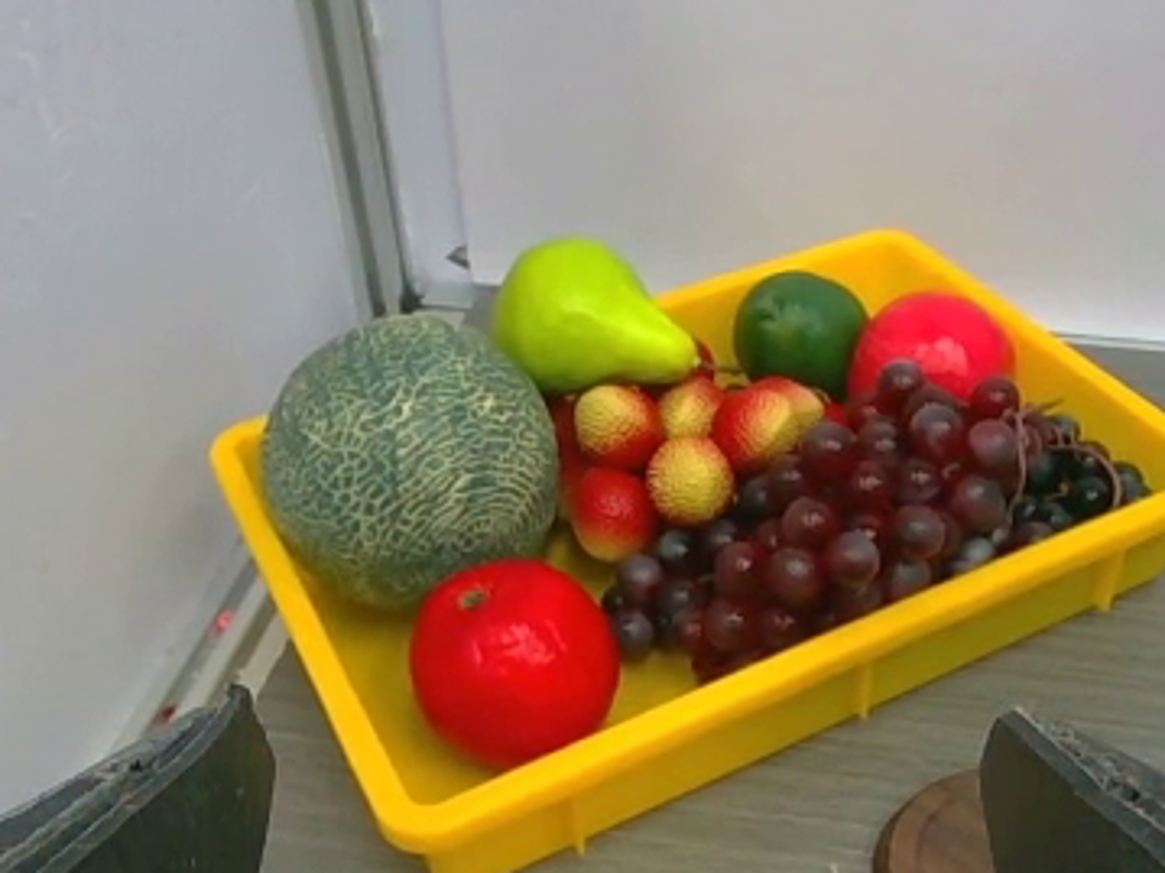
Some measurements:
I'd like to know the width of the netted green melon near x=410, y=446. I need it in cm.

11.1 centimeters wide.

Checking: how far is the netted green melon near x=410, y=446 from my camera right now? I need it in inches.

The camera is 18.5 inches from the netted green melon near x=410, y=446.

